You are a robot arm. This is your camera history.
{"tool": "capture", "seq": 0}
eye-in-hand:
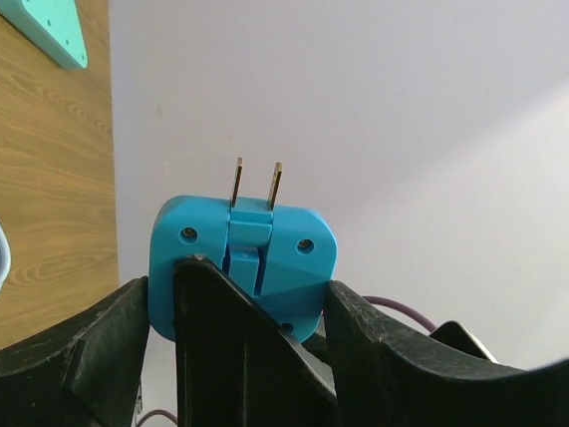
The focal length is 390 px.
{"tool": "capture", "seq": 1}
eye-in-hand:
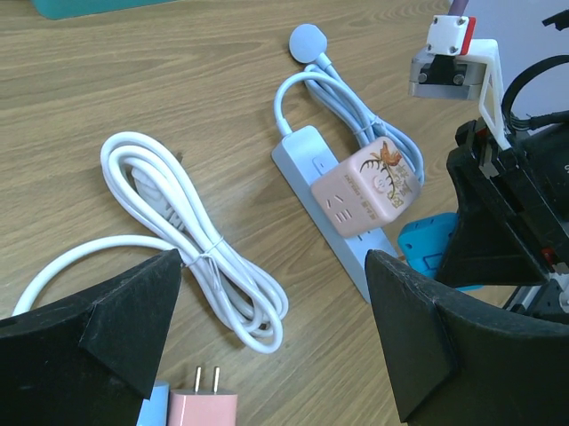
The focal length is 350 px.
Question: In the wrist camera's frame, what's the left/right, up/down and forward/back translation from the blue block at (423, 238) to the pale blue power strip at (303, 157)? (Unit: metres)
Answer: Left by 0.091 m, up by 0.069 m and forward by 0.033 m.

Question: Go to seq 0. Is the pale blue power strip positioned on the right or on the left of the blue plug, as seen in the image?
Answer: Left.

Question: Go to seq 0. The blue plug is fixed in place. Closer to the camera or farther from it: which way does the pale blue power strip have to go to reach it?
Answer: Closer.

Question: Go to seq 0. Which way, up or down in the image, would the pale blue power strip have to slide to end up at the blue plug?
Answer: Down.

